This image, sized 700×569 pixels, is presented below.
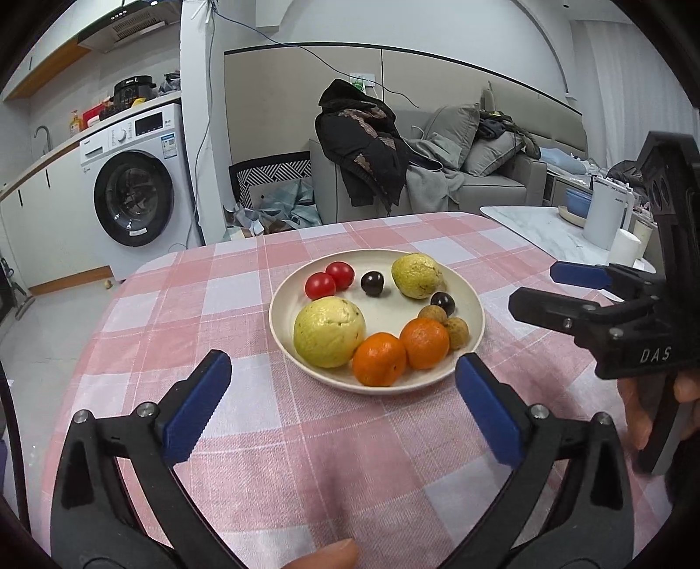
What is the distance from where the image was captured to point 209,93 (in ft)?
3.593

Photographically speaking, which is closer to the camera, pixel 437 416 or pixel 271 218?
pixel 437 416

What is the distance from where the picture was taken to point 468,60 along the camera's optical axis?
1702mm

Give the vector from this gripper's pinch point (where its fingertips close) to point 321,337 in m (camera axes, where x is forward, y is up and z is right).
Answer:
(0.077, -0.014, -0.017)

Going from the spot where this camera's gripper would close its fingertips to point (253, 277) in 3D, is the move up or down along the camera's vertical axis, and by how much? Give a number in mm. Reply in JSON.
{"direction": "up", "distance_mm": 32}

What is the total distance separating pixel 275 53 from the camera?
1.579 m

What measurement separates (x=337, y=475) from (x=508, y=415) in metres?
0.142

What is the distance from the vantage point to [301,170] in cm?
184.8

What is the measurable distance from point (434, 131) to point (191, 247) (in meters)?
1.706

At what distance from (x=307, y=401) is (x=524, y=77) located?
339.0 cm

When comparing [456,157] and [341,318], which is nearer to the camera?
[341,318]

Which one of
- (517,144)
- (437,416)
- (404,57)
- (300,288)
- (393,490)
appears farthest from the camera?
(404,57)

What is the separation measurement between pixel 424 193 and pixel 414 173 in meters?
0.114

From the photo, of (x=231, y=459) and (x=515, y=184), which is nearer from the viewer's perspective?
(x=231, y=459)

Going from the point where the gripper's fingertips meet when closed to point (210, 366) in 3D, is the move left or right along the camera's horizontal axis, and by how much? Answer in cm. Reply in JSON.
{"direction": "left", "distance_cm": 5.4}

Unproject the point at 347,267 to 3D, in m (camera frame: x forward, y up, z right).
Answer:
(0.331, 0.010, 0.005)

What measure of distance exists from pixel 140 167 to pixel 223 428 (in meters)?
1.333

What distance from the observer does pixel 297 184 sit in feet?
6.031

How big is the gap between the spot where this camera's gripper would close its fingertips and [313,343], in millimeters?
84

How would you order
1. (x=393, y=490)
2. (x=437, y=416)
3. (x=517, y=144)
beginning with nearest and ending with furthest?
(x=393, y=490), (x=437, y=416), (x=517, y=144)

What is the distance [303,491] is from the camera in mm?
140

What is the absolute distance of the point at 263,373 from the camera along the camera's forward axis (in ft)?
0.764

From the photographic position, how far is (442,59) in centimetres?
171.0

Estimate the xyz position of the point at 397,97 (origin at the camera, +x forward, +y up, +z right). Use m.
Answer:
(1.902, 1.508, 0.455)

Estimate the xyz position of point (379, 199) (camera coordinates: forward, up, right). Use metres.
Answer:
(1.260, 0.367, 0.174)

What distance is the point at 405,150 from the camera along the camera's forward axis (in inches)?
50.76

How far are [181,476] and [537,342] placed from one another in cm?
35.1
